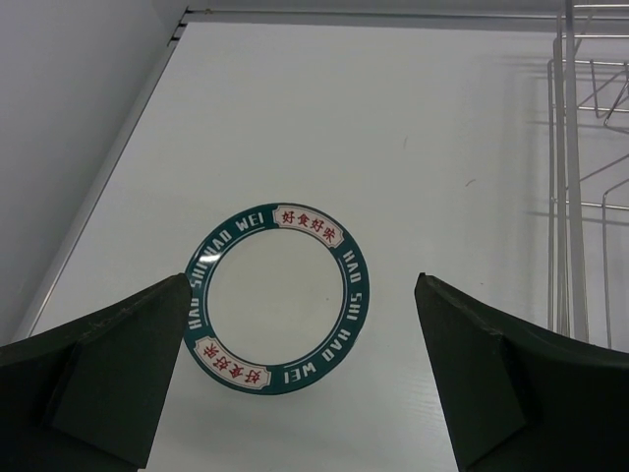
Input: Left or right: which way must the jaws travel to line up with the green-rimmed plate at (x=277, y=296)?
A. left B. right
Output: A
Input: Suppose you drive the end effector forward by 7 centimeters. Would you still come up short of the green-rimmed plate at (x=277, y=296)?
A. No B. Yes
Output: B
